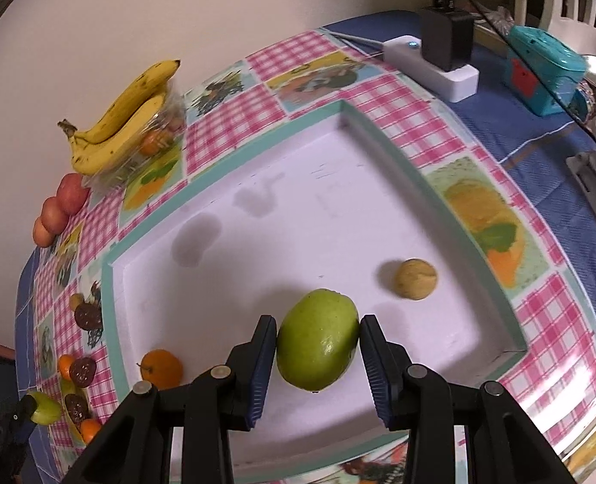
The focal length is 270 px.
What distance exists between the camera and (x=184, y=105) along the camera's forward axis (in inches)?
13.24

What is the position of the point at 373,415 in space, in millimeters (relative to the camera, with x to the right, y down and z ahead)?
(45, 106, 131)

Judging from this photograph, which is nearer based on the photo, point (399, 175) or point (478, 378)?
point (478, 378)

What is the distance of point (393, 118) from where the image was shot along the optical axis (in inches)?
8.27

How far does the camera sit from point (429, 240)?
161 millimetres

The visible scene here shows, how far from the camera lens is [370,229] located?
6.99 inches

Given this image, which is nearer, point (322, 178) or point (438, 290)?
point (438, 290)

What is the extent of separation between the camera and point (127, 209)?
28.9cm

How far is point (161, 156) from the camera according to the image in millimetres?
312

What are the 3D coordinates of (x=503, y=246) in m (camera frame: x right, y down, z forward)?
(0.143, 0.001, 0.144)

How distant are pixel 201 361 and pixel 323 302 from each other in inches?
4.91

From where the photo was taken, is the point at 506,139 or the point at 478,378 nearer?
the point at 478,378

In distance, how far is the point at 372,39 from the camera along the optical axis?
0.29m

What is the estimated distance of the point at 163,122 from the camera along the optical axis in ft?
0.95

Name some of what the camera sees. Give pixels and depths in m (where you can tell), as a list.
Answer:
- tray [299,217]: 0.199 m
- white charger block [433,70]: 0.199 m
- tan round fruit [416,280]: 0.135 m
- teal box [541,69]
- larger green fruit [317,340]: 0.104 m

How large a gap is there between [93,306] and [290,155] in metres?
0.29

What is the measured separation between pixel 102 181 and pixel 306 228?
31.5cm

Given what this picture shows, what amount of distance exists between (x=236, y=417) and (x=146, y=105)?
0.37m
